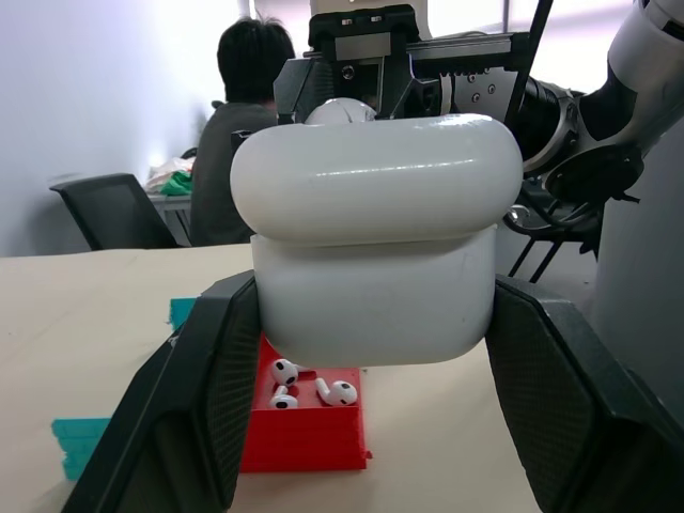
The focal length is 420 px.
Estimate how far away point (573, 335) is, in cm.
6.6
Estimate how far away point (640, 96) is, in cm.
24.6
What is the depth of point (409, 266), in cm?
8.1
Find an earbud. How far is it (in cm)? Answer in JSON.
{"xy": [340, 394], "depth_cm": 25.6}
